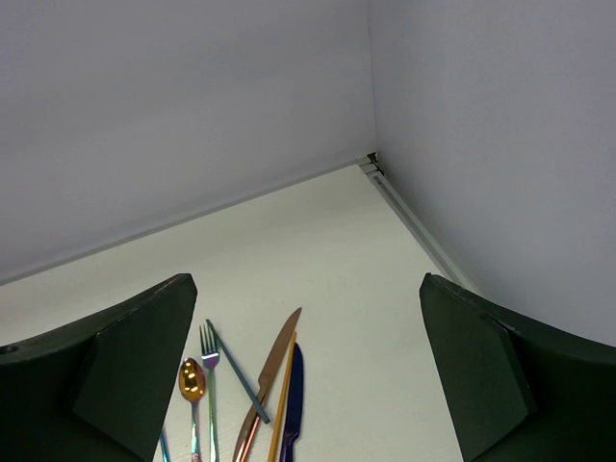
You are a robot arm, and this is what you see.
**Question:** depth of the surface at (x=110, y=291)
**Answer:** 0.632 m.

**Question:** I want to know how far the surface at (x=579, y=343) is from the camera.
**Answer:** 0.078 m.

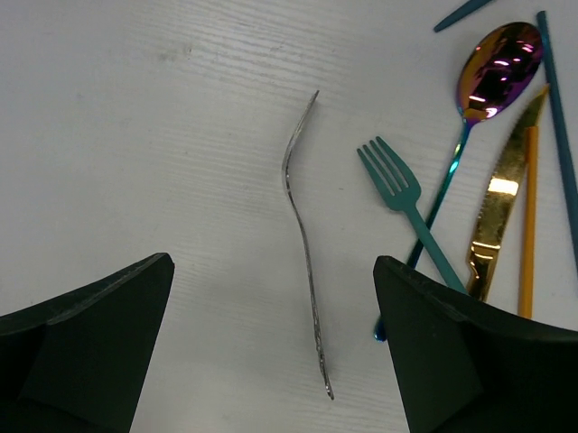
**Question:** depth of the surface at (x=360, y=104)
**Answer:** 0.217 m.

**Question:** I want to know how far the surface at (x=520, y=253) is from the camera.
**Answer:** 0.231 m.

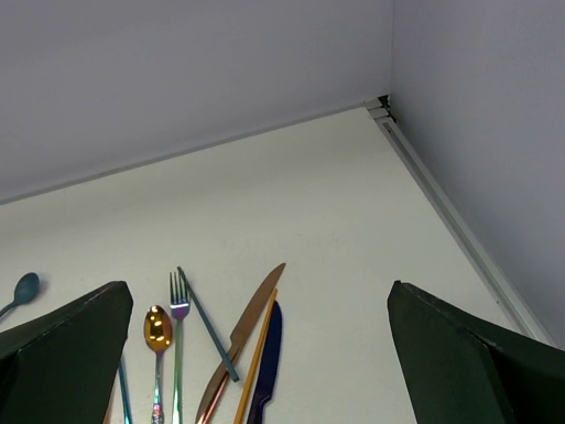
**Question:** depth of the surface at (x=166, y=382)
**Answer:** 0.453 m.

**Question:** I want to know how far the surface at (x=457, y=365) is from the camera.
**Answer:** 0.096 m.

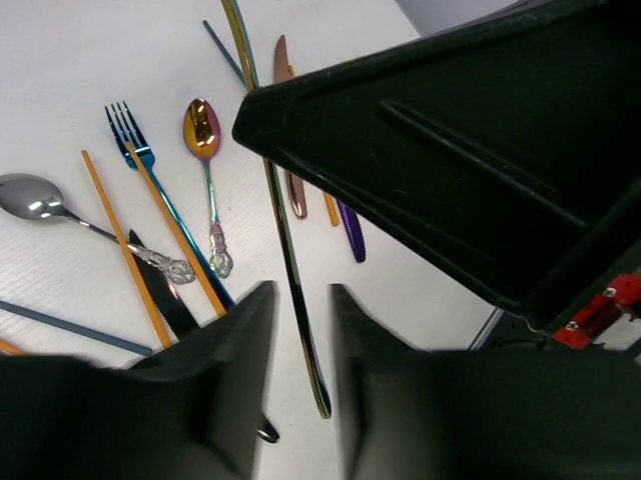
**Question:** depth of the surface at (x=180, y=28)
**Answer:** 0.385 m.

**Question:** I want to know how far the surface at (x=579, y=147) is from the camera.
**Answer:** 0.078 m.

